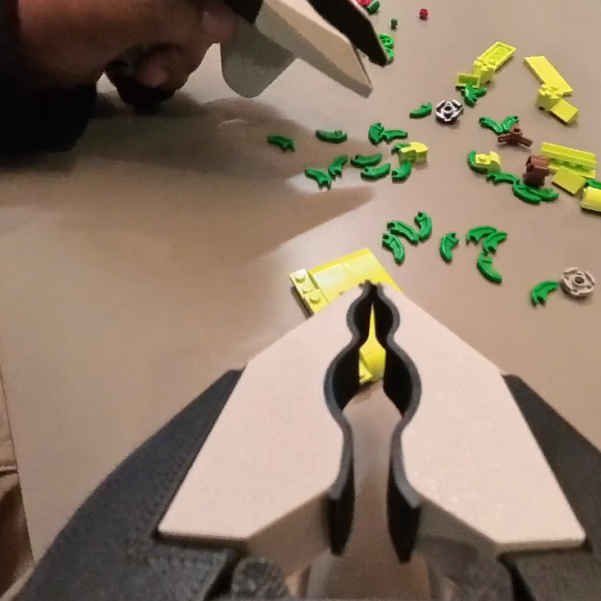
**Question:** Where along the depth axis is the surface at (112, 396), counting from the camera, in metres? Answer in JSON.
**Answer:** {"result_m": 0.192}

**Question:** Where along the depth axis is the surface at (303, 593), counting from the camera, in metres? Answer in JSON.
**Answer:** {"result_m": 0.142}

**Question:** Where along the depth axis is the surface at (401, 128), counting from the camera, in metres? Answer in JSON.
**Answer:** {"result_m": 0.289}

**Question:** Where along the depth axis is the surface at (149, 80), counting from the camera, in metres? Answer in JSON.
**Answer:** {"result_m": 0.277}

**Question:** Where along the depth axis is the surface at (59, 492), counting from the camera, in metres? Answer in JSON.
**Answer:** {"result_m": 0.171}

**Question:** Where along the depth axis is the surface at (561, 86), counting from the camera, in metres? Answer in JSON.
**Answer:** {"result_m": 0.304}

